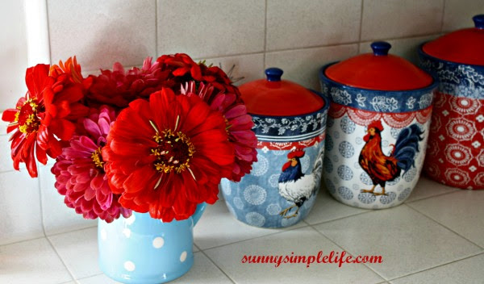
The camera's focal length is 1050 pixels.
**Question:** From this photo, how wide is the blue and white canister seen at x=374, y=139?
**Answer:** 0.13 m

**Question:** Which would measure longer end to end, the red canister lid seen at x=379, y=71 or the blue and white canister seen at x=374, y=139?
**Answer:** the blue and white canister

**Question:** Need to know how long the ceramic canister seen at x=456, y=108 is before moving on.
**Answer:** 0.21 m

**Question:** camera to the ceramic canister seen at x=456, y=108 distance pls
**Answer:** 1.40 m

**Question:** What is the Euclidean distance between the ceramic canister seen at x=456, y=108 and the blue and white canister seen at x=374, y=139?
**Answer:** 0.15 m

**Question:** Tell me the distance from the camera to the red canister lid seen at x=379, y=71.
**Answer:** 1.31 m

